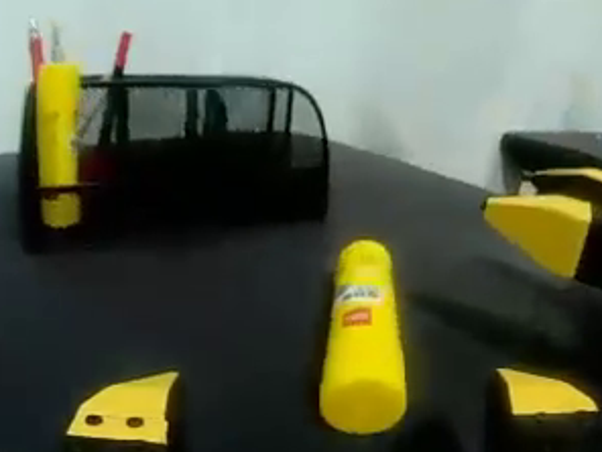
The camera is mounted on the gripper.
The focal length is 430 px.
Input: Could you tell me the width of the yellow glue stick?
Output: About 2.7 cm
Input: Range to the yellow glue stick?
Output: About 15.0 cm
